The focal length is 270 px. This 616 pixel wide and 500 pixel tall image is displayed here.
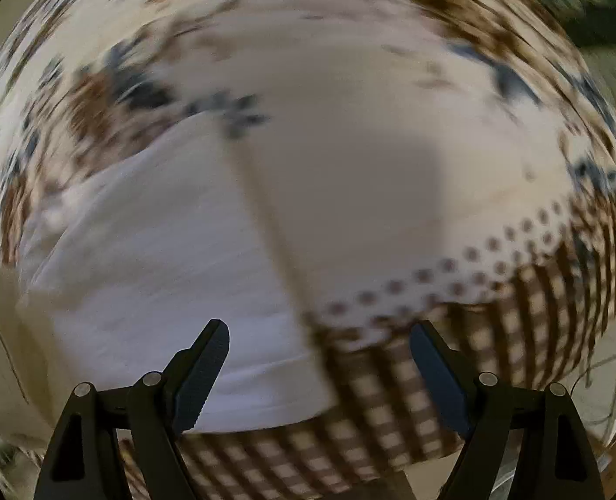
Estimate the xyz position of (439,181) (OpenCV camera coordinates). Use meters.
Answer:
(0.083, -0.043, 0.151)

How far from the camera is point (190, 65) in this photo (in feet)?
0.536

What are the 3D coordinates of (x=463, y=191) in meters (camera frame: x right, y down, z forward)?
(0.100, -0.038, 0.149)

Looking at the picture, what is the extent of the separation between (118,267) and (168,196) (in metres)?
0.066

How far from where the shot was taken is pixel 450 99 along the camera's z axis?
15.2 centimetres

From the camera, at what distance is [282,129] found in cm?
15.7

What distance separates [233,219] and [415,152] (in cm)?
12.1

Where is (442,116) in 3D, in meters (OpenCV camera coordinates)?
(0.092, -0.093, 0.152)

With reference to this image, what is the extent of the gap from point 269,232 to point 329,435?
141 mm

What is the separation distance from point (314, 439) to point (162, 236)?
0.170 m

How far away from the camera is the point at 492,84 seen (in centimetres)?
15.3

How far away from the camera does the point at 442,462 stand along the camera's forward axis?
0.479ft

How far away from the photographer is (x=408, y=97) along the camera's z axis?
153 mm

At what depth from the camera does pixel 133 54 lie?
16.7cm

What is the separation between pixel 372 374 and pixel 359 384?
0.034 ft

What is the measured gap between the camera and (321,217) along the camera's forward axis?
15.4 cm

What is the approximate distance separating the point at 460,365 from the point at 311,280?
0.317 feet

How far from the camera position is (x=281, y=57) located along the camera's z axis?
0.159m
